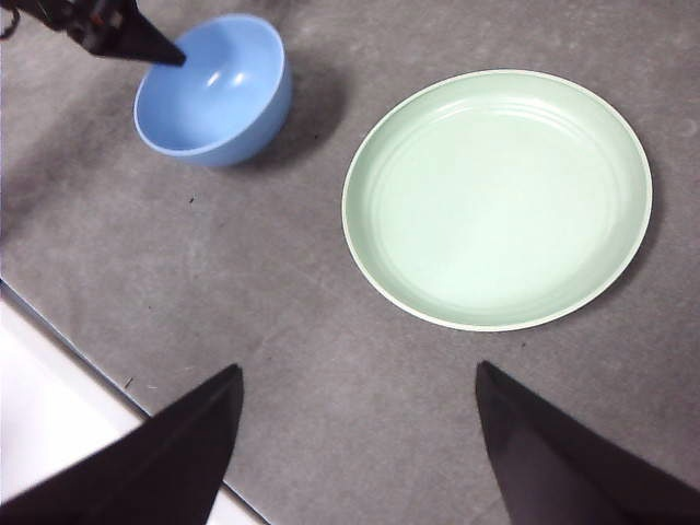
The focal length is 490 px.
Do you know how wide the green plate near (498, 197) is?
About 19.9 cm
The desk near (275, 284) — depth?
About 37.6 cm
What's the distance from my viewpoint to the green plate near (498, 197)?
About 35.0 cm
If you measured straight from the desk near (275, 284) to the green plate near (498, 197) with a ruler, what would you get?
About 17.7 cm
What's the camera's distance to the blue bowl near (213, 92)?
About 46.1 cm
